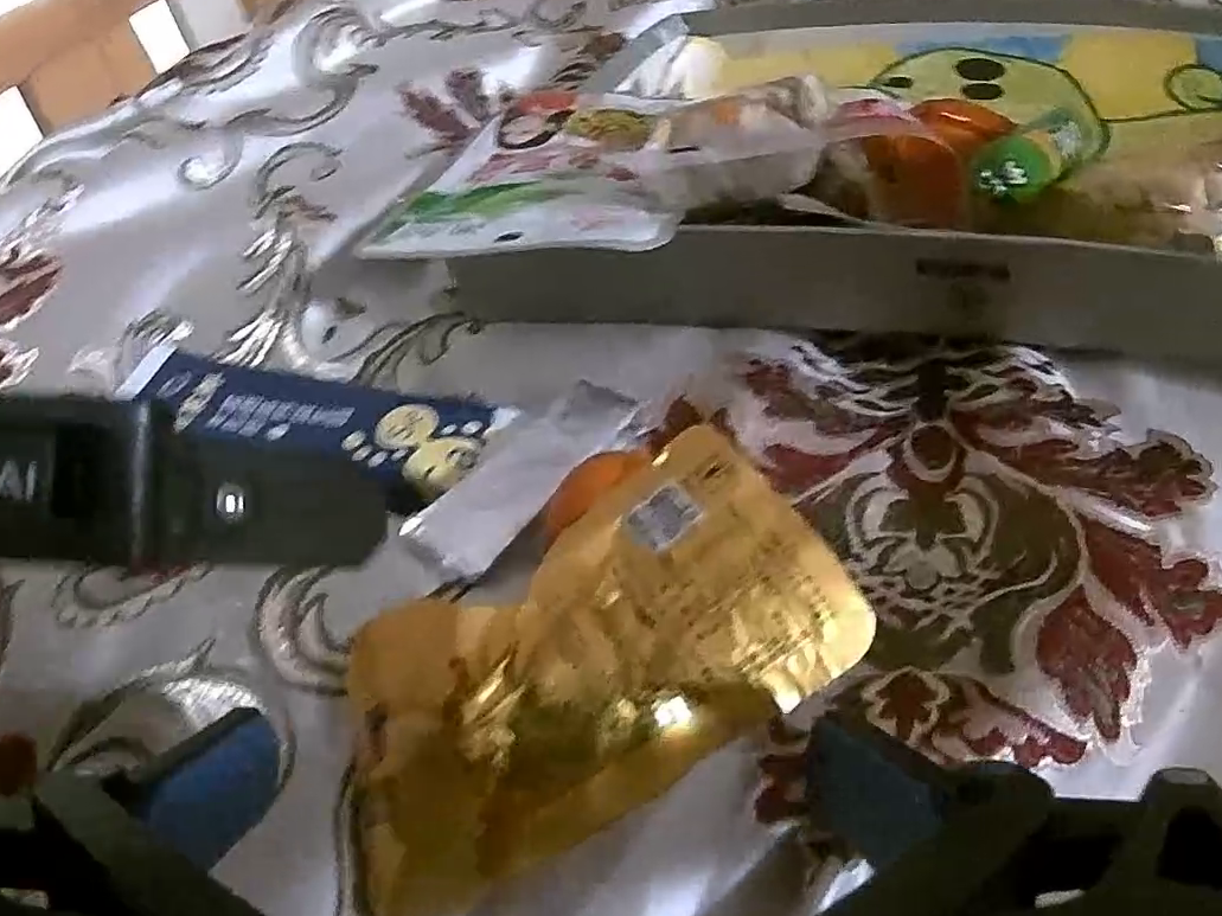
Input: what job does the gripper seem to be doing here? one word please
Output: sorting
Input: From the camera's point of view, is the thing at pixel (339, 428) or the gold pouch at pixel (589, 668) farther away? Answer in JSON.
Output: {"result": "thing at pixel (339, 428)"}
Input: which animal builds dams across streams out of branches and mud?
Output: a beaver
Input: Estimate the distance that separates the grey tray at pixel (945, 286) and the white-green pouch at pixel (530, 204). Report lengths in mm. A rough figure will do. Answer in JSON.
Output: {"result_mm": 124}
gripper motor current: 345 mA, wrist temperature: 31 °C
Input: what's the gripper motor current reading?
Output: 345 mA
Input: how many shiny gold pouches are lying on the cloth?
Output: there's just one gold pouch.
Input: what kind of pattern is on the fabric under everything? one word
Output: floral
